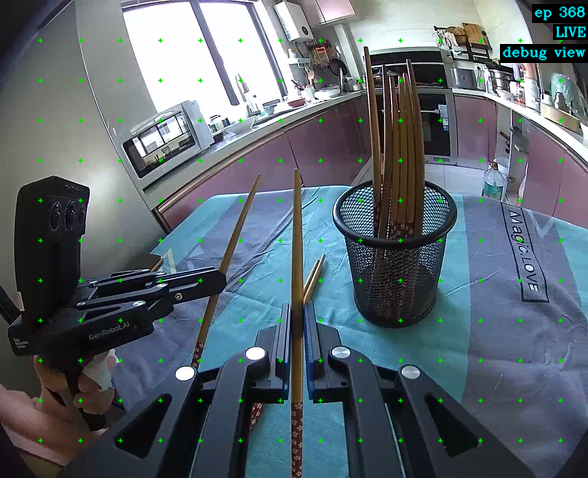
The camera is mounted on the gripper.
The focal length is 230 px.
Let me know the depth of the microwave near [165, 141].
The depth at the microwave near [165, 141] is 69.5 cm.

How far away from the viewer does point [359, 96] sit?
The camera sees point [359, 96] at a depth of 172.6 cm.

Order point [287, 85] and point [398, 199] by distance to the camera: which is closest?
Weighing point [287, 85] against point [398, 199] for camera distance, the nearer is point [398, 199].

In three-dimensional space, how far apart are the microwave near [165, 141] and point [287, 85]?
The microwave near [165, 141] and point [287, 85] are 172.5 cm apart.

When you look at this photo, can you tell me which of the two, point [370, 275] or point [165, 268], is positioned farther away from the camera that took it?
Of point [370, 275] and point [165, 268], the more distant from the viewpoint is point [165, 268].

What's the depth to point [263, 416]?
From the look of it, point [263, 416] is 14.6 cm from the camera.

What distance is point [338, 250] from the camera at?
From the viewpoint of this photo, point [338, 250] is 26.7 cm away.

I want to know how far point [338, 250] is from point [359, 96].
Going straight from point [338, 250] to point [359, 96] covers 219.0 cm.

